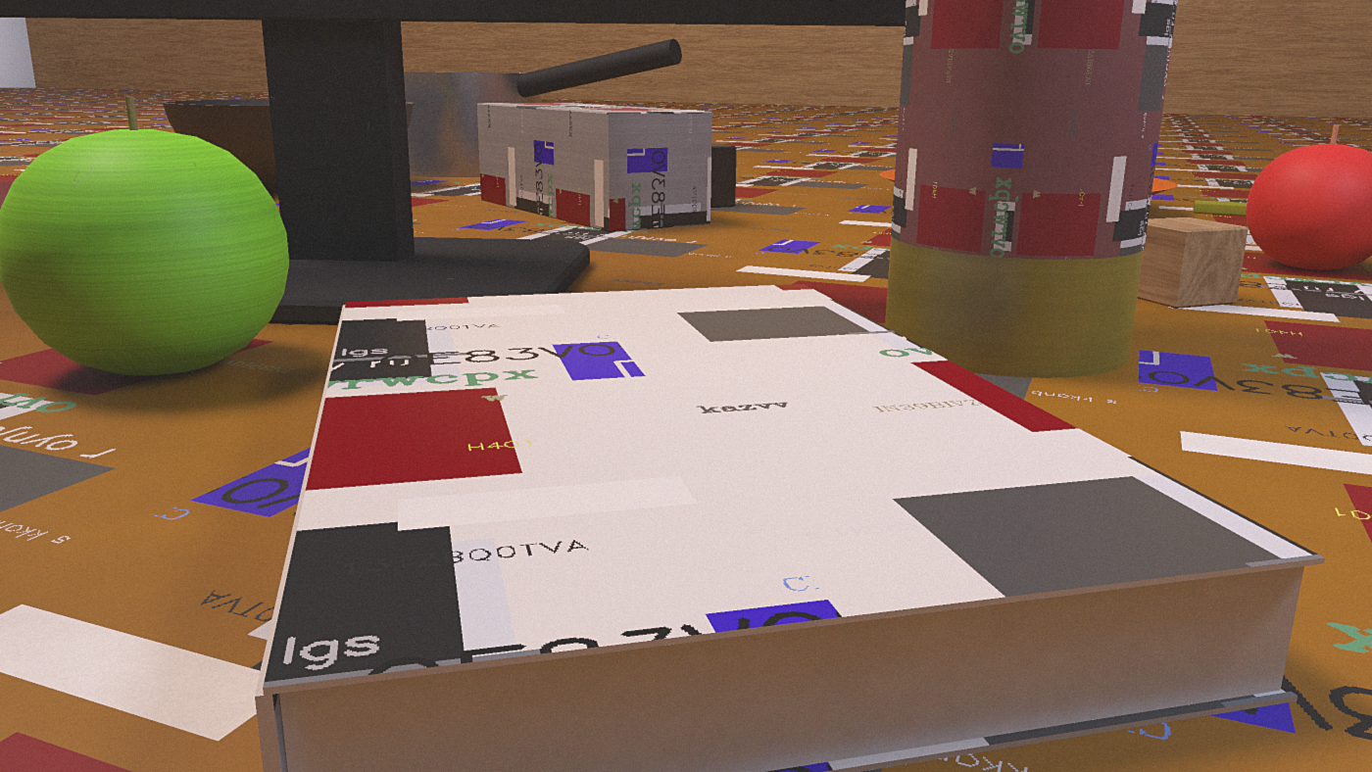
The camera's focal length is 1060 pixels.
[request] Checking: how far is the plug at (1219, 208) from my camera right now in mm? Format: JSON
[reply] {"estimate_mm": 791}
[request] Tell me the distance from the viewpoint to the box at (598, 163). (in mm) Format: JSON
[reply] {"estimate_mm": 666}
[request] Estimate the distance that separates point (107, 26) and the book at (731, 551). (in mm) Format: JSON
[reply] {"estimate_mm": 5422}
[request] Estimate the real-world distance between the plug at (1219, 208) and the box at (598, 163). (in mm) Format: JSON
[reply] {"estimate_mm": 469}
